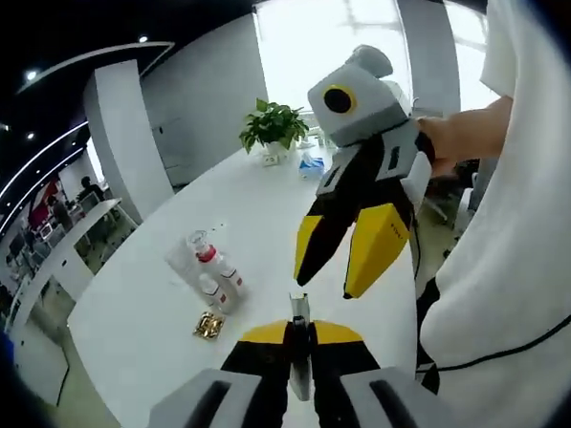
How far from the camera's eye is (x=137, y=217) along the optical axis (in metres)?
2.185

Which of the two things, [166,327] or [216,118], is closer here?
[166,327]

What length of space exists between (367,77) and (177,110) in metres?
3.395

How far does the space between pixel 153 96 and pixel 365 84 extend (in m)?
3.880

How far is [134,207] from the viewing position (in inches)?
82.43

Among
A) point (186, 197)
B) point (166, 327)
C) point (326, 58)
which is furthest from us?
point (326, 58)

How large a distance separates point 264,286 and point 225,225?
0.315m

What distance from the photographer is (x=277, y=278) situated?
441 millimetres

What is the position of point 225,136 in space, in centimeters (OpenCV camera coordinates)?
(-85.9, -110.9, 263.2)

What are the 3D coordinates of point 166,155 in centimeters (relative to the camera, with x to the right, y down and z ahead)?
(-211.6, -107.6, 305.3)

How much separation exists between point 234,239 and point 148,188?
7.897 ft

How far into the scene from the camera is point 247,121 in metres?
1.147

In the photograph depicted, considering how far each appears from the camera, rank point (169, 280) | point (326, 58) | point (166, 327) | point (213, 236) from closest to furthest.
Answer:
point (166, 327)
point (169, 280)
point (213, 236)
point (326, 58)

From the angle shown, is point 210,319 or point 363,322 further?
point 210,319

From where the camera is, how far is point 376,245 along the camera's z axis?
95 mm

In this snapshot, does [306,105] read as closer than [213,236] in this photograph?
No

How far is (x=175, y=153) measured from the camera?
2989 mm

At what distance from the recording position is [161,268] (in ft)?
1.796

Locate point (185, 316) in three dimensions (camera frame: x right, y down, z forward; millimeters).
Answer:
(-240, 233, 386)

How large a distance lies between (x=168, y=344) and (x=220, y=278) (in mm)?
214

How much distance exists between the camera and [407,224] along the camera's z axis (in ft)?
0.332

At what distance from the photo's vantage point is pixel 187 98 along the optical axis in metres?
2.419

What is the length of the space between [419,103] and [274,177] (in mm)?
1987
